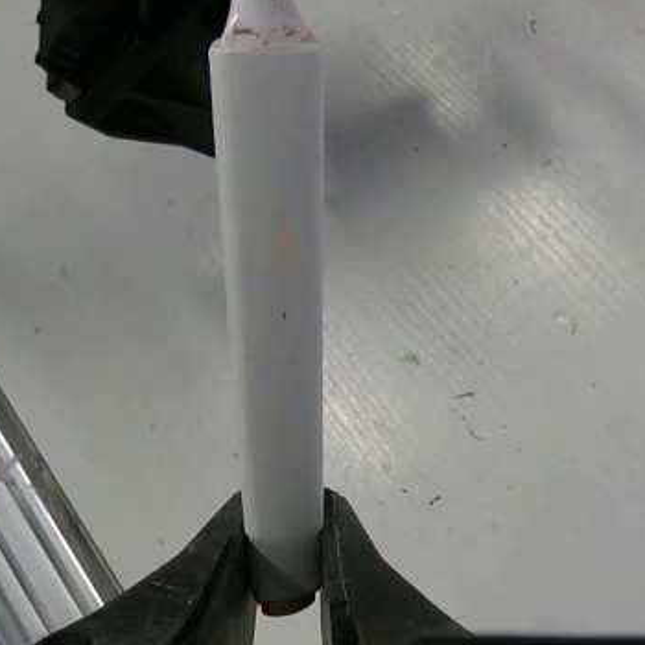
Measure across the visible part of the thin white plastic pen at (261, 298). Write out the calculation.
Actual size: about 1.2 cm
Endpoints: (227, 298), (321, 298)
Apparent size = 321 - 227 = 94 px
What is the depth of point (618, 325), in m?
0.32
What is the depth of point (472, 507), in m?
0.34
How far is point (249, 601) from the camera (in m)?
0.13
